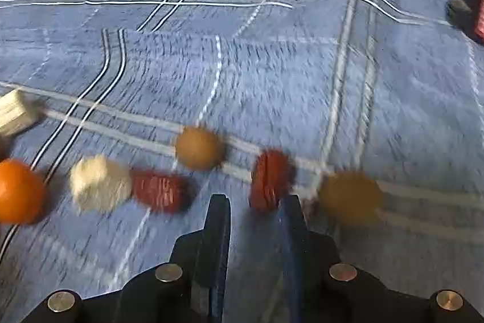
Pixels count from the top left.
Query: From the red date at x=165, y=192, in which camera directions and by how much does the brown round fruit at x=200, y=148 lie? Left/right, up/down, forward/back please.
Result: 1.3 centimetres to the right; 1.8 centimetres up; 1.5 centimetres forward
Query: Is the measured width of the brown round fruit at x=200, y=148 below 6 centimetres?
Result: Yes
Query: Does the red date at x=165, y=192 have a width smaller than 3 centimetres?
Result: Yes
